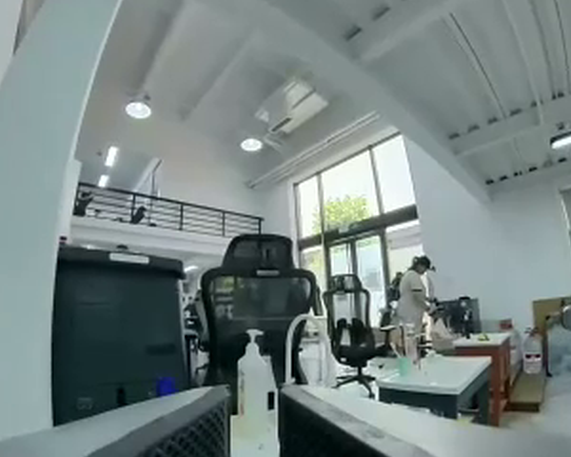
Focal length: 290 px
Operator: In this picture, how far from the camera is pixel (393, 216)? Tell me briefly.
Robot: Pixel (393, 216) sits about 5.93 m away.
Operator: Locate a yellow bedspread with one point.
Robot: This photo doesn't show any yellow bedspread.
